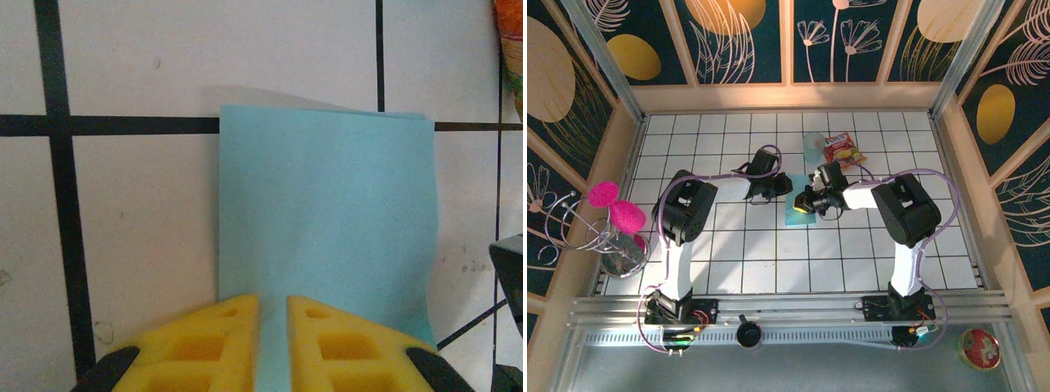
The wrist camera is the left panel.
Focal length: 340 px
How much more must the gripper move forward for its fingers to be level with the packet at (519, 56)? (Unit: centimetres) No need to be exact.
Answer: ~11 centimeters
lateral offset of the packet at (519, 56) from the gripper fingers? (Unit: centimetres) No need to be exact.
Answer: 12 centimeters right
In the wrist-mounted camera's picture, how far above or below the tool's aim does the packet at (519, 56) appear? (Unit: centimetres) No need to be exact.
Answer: 6 centimeters up
